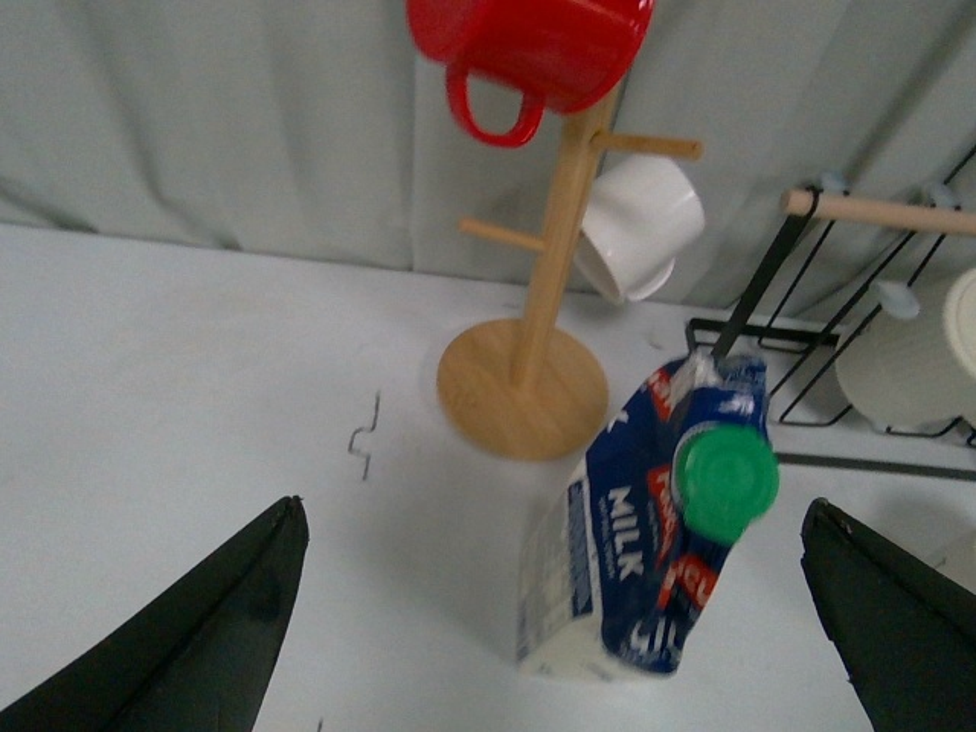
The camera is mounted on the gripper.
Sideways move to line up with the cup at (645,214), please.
Right by 7.9 cm.

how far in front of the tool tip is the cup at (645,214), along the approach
Approximately 25.9 cm.

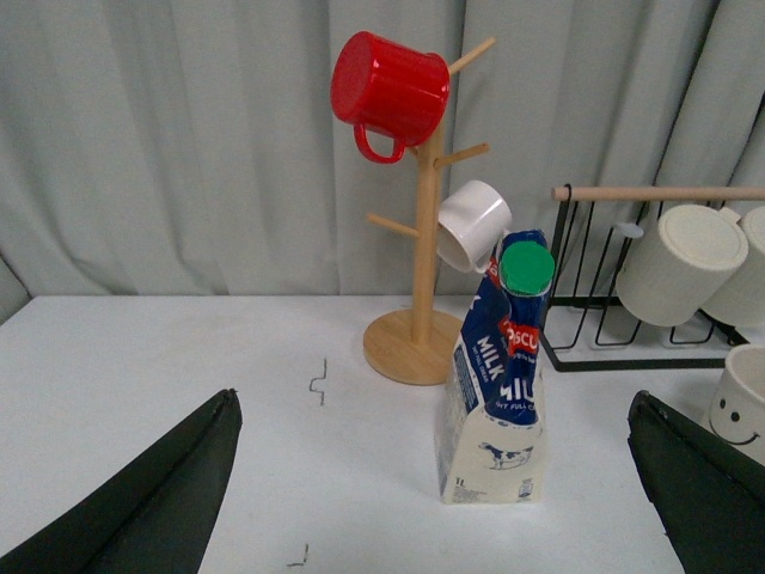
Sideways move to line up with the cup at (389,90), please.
Left by 0.4 cm.

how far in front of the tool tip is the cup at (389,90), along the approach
Approximately 29.2 cm.

